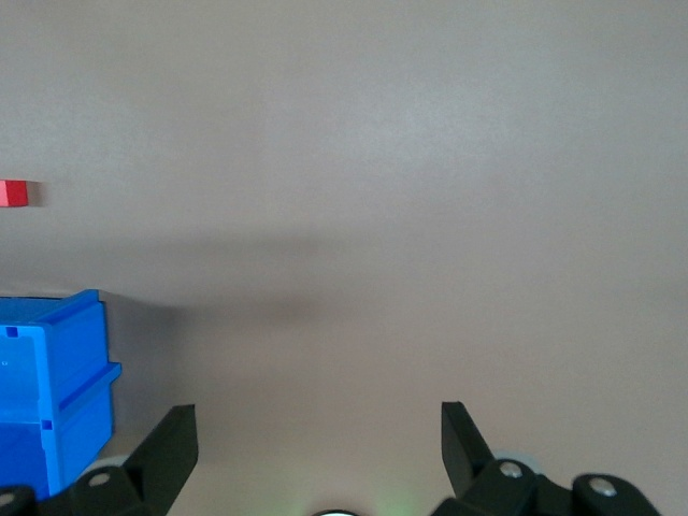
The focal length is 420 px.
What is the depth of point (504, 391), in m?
0.626
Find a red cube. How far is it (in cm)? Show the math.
Location: (13, 190)
Edges: (13, 180), (13, 206)
Apparent size = 206 − 180 = 26 px
Physical size ≈ 3.6 cm
Depth = focal length × physical size ÷ apparent size = 420 × 3.6 ÷ 26 = 58.2 cm
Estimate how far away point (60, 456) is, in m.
0.498
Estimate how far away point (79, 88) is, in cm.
55.1
